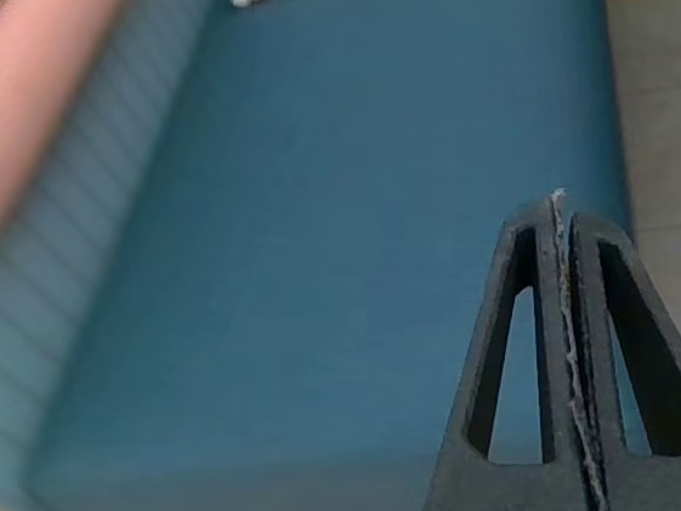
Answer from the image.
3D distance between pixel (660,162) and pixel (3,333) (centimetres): 111.6
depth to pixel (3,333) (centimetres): 73.3
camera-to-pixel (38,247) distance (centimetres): 78.7
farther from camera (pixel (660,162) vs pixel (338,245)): pixel (660,162)
